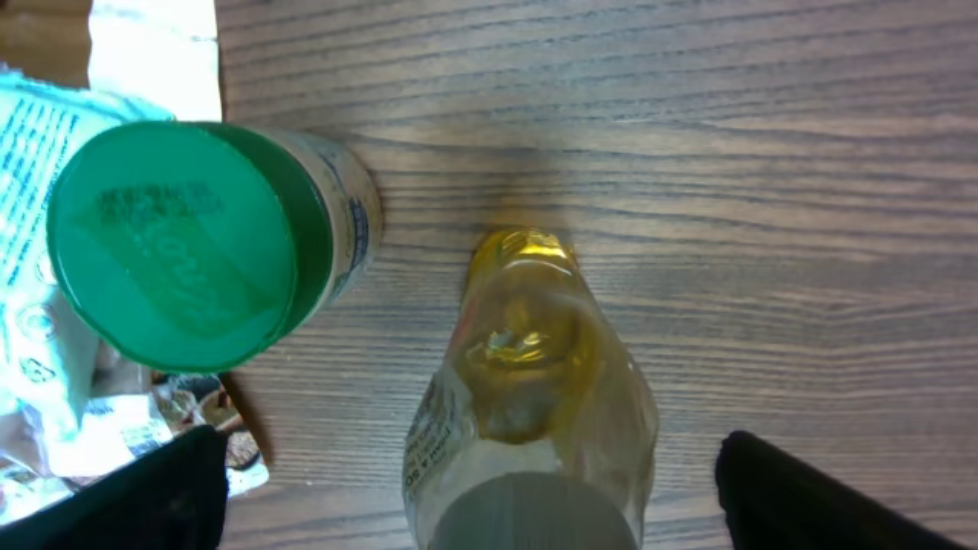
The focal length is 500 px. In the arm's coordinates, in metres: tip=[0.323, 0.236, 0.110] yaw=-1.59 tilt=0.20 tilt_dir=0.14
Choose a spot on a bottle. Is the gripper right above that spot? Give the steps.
Bottle: pixel (531, 442)
Where the gripper would land: (494, 292)
Error right in the image ≈ 0.008 m
Error up in the image ≈ 0.015 m (measured parallel to the ground, though from here the point appears below the landing spot)
Image right, in the arm's axes = (cos(yaw), sin(yaw)) = (cos(-1.59), sin(-1.59)) = (-0.019, -1.000)
Image up, in the arm's axes = (-sin(yaw), cos(yaw)) = (1.000, -0.019)
Move = error right × image right + error up × image up = 0.008 × (-0.019, -1.000) + 0.015 × (1.000, -0.019) = (0.015, -0.008) m
Goal = tip + move = (0.323, 0.236) + (0.015, -0.008) = (0.338, 0.228) m
Distance to move = √(0.015² + (-0.008)²) = 0.017 m
Lined up (within 0.02 m)? 0.017 < 0.02, so yes
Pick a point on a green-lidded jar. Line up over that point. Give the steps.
Green-lidded jar: pixel (216, 216)
Where the gripper would land: (494, 292)
Error right in the image ≈ -0.068 m
Error up in the image ≈ 0.042 m
Image right, in the arm's axes = (cos(yaw), sin(yaw)) = (cos(-1.59), sin(-1.59)) = (-0.019, -1.000)
Image up, in the arm's axes = (-sin(yaw), cos(yaw)) = (1.000, -0.019)
Move = error right × image right + error up × image up = -0.068 × (-0.019, -1.000) + 0.042 × (1.000, -0.019) = (0.043, 0.067) m
Goal = tip + move = (0.323, 0.236) + (0.043, 0.067) = (0.366, 0.303) m
Distance to move = √(0.043² + 0.067²) = 0.080 m
Lined up before the move (within 0.02 m)? 0.080 ≥ 0.02, so no
